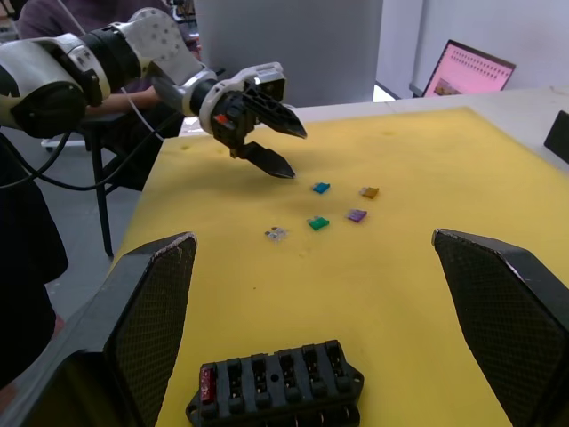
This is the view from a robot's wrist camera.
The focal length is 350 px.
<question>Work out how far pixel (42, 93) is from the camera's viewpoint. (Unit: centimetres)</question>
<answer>31.5 cm.</answer>
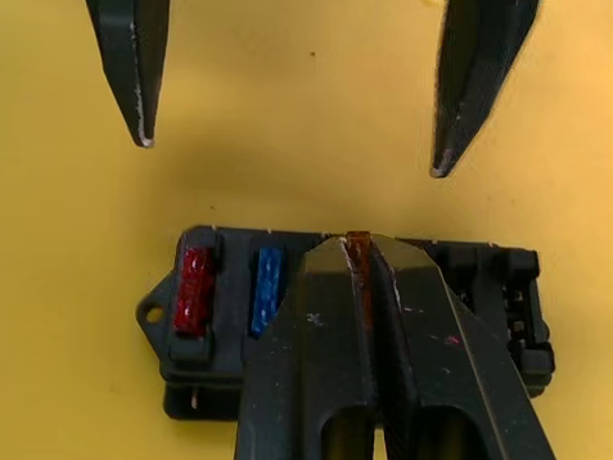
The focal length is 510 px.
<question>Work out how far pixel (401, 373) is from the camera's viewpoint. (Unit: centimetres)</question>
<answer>6.2 cm.</answer>
